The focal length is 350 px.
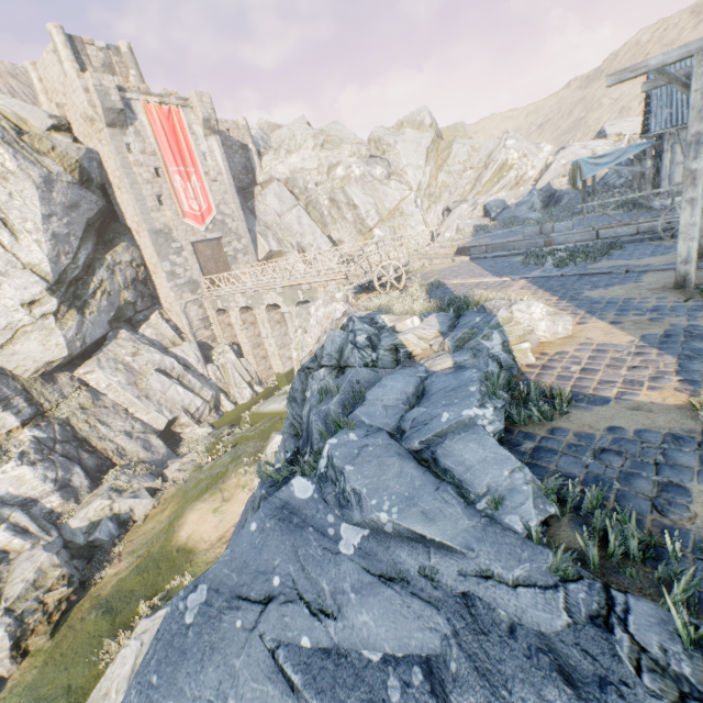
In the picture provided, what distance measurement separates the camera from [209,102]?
2833 centimetres

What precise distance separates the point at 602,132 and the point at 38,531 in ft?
184

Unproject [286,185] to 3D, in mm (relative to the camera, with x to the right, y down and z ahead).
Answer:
(-6880, -17517, 37000)

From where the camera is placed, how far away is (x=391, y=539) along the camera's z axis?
2.86 metres

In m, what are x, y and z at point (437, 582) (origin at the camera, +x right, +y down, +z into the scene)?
(0.60, 1.61, 2.46)

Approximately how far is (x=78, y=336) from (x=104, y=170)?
1250 centimetres

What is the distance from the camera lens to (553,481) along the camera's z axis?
9.62 ft

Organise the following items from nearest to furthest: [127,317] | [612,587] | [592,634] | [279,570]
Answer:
[592,634] → [612,587] → [279,570] → [127,317]

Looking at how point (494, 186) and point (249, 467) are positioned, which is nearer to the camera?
point (249, 467)

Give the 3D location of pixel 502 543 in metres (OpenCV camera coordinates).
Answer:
(1.14, 1.44, 2.65)

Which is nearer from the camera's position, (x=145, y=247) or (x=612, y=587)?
(x=612, y=587)

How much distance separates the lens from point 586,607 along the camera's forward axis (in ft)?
7.13

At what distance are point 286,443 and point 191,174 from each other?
26655 millimetres

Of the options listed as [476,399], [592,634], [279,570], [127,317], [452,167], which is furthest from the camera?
[452,167]

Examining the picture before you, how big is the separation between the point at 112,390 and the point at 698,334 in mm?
26338

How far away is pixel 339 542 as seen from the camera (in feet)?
9.61

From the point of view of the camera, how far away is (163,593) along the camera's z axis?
1243 centimetres

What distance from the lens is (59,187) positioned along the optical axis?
2144 centimetres

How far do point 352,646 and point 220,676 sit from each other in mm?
812

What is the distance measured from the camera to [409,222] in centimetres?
3572

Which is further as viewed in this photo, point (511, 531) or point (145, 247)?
point (145, 247)

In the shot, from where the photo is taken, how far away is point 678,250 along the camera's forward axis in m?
6.76

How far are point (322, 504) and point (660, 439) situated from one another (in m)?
3.40
